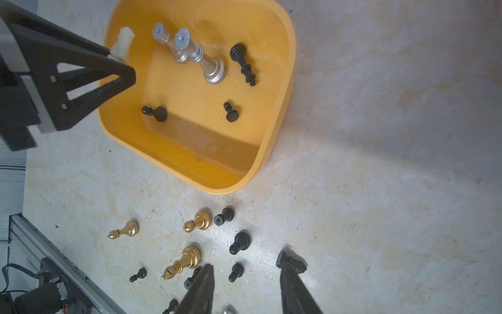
the small black pawn at pixel (243, 240) less than 7.8 centimetres from the end effector fingertips
Write 1 for yes and 0 for no. Answer: 0
